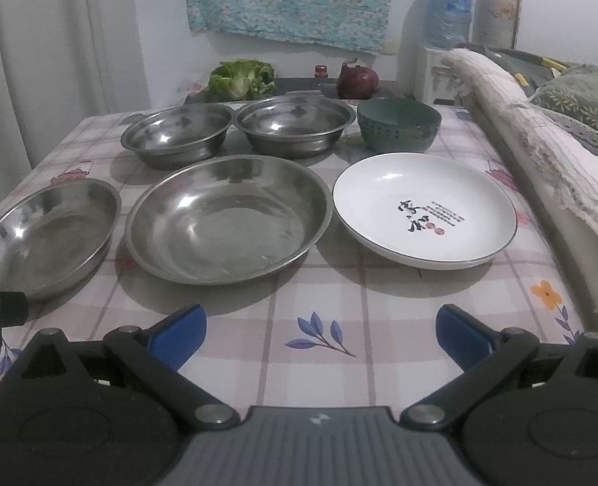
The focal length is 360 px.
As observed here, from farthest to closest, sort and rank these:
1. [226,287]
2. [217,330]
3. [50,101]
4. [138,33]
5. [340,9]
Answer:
[340,9] → [138,33] → [50,101] → [226,287] → [217,330]

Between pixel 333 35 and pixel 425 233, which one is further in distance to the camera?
pixel 333 35

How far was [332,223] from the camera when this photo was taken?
0.356 m

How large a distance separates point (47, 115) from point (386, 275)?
164.3cm

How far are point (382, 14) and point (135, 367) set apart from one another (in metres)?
2.227

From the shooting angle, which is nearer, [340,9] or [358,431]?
[358,431]

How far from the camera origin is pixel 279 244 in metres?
0.334

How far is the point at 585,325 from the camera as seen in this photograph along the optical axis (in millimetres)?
245

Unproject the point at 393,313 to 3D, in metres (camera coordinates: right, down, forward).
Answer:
(0.072, 0.055, 0.270)

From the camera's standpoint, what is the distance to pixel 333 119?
48.3cm

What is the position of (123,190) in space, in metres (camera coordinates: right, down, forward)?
(-0.228, -0.065, 0.424)

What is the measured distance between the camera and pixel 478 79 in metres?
0.602

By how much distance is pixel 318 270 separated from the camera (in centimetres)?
31.0

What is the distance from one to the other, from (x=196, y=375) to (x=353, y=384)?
0.354 ft

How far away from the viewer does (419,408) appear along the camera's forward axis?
0.188 ft

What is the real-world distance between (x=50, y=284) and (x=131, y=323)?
0.286ft

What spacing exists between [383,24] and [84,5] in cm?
166.9

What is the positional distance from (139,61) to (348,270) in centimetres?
179.1

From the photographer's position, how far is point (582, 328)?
24.2cm

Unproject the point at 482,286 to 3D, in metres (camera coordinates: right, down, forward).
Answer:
(0.157, 0.039, 0.282)

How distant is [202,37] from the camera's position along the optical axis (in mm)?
1976

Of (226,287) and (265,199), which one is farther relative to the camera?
(265,199)

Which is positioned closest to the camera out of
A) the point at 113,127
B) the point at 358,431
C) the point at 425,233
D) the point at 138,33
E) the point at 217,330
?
the point at 358,431
